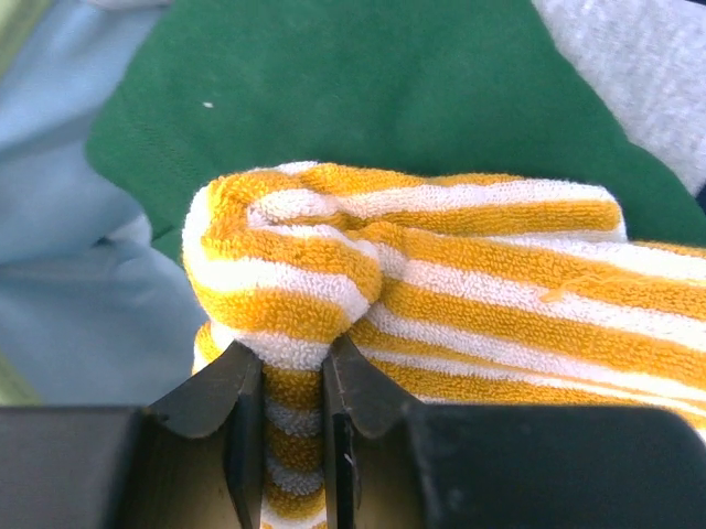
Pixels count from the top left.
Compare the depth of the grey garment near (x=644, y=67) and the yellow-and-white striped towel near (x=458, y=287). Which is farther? The grey garment.
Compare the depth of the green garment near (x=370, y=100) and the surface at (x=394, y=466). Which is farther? The green garment near (x=370, y=100).
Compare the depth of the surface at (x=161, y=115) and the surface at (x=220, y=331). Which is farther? The surface at (x=161, y=115).
